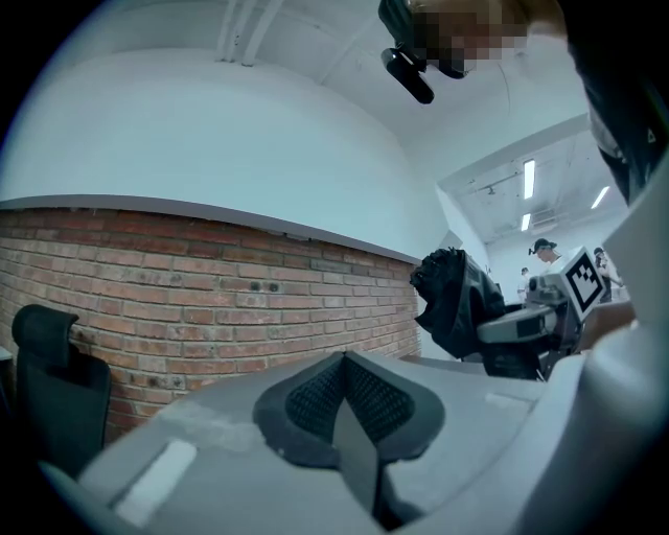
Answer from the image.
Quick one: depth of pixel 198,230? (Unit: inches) 18.0in
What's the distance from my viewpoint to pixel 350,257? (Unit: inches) 33.1in
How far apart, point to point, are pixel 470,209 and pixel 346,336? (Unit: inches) 155.3in
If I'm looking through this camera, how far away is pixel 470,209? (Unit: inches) 108.7in
